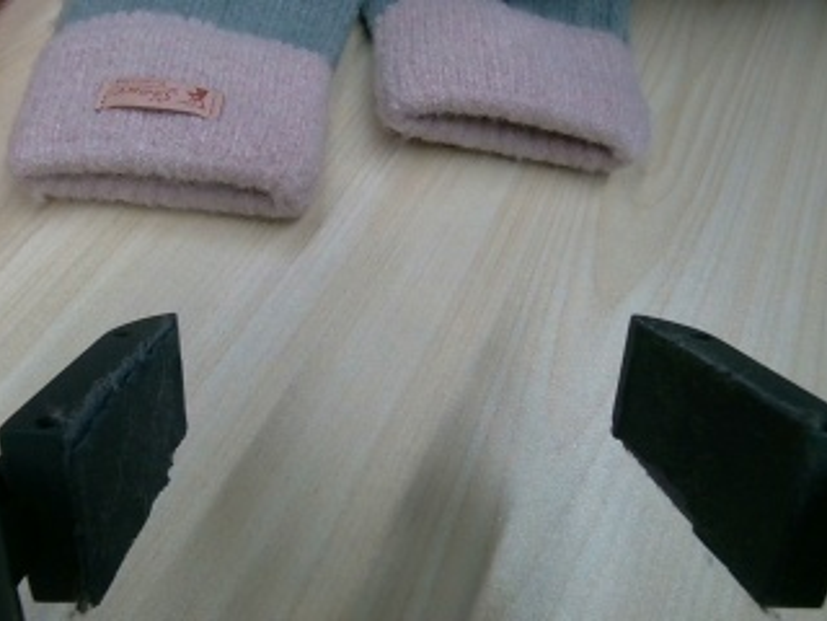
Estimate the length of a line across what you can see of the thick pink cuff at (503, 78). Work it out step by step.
Physical size ≈ 8.0 cm
Edges: (378, 55), (644, 105)
Size in pixels = √((644 - 378)² + (105 - 55)²) = 271 px
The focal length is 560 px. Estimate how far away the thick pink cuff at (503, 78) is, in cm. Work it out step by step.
Depth = focal length · physical size / size in pixels = 560 · 8.0 / 271 = 16.5 cm
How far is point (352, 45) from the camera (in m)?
0.187
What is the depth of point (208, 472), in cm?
12.0
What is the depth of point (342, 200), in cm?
15.7
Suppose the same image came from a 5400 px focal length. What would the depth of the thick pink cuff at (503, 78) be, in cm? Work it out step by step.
Depth = focal length · physical size / size in pixels = 5400 · 8.0 / 271 = 159.4 cm
